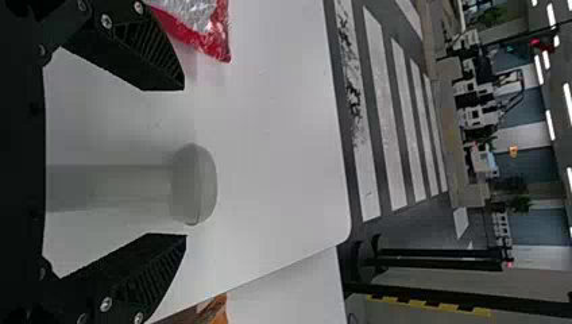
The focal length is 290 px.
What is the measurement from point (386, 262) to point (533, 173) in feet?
44.077

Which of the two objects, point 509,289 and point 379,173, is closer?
point 509,289

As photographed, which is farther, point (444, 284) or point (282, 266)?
point (444, 284)

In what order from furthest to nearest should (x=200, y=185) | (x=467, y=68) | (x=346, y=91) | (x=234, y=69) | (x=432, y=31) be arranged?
(x=467, y=68) → (x=432, y=31) → (x=346, y=91) → (x=234, y=69) → (x=200, y=185)

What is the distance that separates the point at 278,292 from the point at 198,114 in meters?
0.284

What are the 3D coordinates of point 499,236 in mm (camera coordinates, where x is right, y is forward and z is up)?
(8790, 12205, -3203)

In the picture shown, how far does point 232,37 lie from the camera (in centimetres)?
38.1

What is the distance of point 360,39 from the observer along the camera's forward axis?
2.976 meters

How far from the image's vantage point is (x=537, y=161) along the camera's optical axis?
38.826 feet

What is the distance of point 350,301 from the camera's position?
2029 mm

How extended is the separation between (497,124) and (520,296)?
27.757 feet

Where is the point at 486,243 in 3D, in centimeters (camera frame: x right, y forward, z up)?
(689.9, 1024.4, -292.6)

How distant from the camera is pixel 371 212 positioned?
8.369 feet

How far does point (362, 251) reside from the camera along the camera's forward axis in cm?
221.5

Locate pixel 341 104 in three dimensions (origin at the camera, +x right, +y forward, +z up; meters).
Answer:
(0.419, 2.396, 0.459)

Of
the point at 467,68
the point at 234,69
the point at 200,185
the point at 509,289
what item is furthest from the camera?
the point at 467,68

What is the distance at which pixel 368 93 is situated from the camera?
115.79 inches

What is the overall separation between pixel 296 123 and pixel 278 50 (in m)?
0.117

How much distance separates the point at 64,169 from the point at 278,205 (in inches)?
9.77

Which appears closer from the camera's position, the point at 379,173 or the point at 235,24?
the point at 235,24

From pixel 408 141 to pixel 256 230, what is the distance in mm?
3819

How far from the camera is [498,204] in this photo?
1238.3cm

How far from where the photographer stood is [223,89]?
0.355 meters
